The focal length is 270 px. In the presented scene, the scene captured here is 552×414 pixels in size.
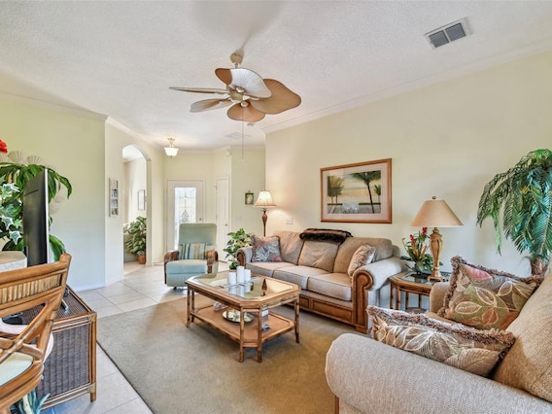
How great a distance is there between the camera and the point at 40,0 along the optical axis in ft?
6.39

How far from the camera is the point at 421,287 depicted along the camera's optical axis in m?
2.56

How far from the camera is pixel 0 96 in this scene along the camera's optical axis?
11.5 feet

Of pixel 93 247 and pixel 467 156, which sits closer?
pixel 467 156

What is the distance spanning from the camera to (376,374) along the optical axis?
3.29 ft

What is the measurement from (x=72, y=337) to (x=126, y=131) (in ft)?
14.2

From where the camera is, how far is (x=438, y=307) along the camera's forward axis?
2084 mm

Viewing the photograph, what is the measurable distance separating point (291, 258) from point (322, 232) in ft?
2.02

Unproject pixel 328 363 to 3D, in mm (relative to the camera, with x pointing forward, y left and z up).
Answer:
(1142, -224, -663)

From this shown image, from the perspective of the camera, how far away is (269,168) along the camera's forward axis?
16.6ft

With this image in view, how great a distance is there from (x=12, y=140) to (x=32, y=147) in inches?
8.4

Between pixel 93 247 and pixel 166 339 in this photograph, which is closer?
pixel 166 339

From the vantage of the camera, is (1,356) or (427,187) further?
(427,187)

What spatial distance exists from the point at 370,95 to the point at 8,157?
4.85 metres

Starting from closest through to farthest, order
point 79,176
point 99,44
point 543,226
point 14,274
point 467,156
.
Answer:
point 14,274 → point 543,226 → point 99,44 → point 467,156 → point 79,176

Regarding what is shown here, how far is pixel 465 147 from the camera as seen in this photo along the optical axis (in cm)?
291

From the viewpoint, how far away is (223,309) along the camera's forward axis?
301 cm

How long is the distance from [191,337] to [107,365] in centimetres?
72

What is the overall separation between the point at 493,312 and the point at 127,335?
10.1ft

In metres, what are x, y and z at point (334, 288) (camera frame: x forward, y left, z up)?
(3.00, -0.65, -0.90)

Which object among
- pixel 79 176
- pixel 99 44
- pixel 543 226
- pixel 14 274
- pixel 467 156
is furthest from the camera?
pixel 79 176

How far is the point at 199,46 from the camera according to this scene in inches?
96.8

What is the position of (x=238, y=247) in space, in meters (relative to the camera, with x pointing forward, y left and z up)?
(4.53, 0.63, -0.68)
